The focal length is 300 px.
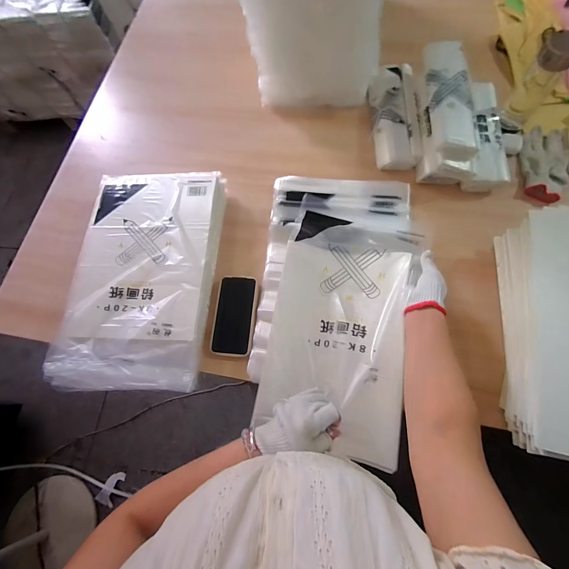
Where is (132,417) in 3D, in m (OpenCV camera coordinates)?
(-0.683, 0.599, 1.356)

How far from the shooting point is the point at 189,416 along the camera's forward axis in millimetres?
1356

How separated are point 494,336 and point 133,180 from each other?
825 mm

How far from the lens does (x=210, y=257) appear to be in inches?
25.14

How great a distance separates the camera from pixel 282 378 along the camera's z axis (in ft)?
1.748

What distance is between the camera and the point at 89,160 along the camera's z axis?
825mm

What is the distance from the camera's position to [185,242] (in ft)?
2.056

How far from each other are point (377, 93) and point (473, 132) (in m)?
0.285

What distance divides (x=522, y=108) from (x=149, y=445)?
5.537 feet

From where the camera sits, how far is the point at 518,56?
0.771 m

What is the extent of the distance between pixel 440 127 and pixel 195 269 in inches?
22.44

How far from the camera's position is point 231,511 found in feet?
0.849

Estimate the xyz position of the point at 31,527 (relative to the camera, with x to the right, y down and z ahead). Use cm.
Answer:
(-100.5, 96.5, 119.7)

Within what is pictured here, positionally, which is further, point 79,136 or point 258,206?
point 79,136

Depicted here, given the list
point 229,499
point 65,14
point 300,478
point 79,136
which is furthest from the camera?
point 65,14

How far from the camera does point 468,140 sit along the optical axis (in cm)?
59.9

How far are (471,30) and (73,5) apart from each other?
1.658 meters

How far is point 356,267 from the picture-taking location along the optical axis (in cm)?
57.0

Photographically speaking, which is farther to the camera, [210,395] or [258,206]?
[210,395]

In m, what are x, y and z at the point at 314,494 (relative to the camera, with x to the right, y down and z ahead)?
(0.028, 0.196, 0.281)

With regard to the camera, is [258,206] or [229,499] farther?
[258,206]

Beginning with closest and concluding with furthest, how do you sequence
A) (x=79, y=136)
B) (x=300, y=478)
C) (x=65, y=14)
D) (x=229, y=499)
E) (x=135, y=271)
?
(x=229, y=499), (x=300, y=478), (x=135, y=271), (x=79, y=136), (x=65, y=14)

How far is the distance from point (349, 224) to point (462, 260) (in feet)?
0.787
